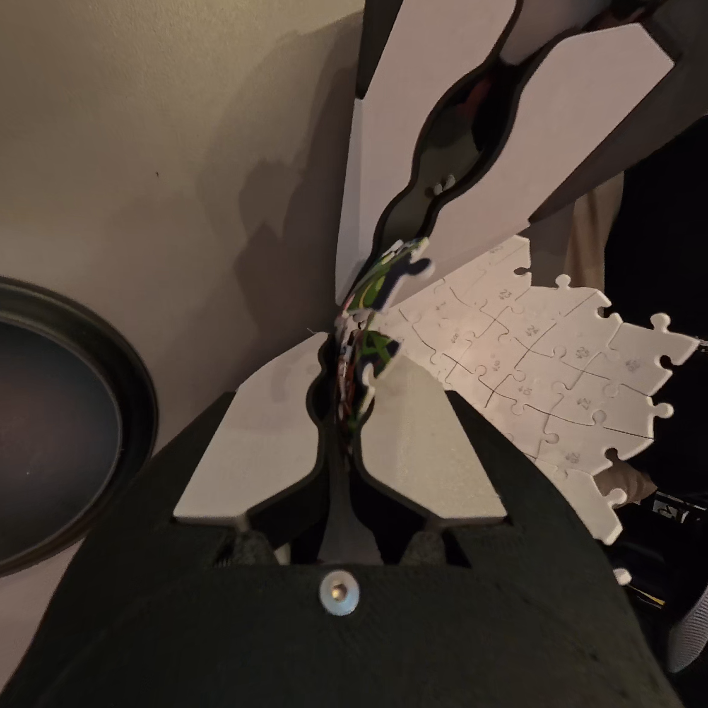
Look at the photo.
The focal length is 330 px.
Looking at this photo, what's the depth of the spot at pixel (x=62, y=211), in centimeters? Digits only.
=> 9.9
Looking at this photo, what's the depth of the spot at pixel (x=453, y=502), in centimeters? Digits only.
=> 6.6
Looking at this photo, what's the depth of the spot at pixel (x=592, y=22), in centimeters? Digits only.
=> 9.3
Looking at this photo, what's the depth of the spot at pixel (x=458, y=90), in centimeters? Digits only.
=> 9.1
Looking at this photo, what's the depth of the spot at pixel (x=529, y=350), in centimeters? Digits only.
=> 16.0
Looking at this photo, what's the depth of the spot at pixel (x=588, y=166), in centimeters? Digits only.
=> 9.2
